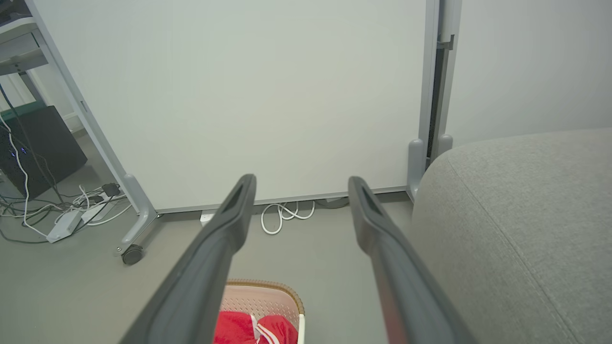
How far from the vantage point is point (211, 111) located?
0.662m

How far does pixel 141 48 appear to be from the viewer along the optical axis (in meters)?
0.586

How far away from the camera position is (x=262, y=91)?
2.047 feet

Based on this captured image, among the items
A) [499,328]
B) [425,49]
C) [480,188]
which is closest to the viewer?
[499,328]

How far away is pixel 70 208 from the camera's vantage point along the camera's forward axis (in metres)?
1.129

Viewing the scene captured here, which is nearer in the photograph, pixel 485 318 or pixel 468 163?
pixel 485 318

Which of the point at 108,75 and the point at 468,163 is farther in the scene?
the point at 108,75

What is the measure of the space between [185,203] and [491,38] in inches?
40.45

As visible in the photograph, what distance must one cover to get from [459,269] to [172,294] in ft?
1.113

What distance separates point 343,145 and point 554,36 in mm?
565

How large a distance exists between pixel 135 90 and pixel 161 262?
0.537 m

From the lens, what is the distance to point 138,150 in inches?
29.39

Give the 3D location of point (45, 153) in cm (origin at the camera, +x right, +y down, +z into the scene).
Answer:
(-164.4, -11.2, 140.8)

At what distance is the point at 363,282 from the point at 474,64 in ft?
1.991

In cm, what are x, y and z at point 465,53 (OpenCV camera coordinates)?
(39.1, -28.6, 54.8)

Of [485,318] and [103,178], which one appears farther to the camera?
[103,178]

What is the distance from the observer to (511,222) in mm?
248

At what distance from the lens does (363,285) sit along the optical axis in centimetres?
57.3

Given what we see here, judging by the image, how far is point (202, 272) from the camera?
0.211ft

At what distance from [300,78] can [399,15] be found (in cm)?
26.6

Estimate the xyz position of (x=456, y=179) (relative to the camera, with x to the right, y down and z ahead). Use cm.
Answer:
(23.3, 1.3, 35.0)

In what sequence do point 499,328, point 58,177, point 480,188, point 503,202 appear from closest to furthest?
1. point 499,328
2. point 503,202
3. point 480,188
4. point 58,177

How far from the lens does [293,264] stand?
2.171 ft
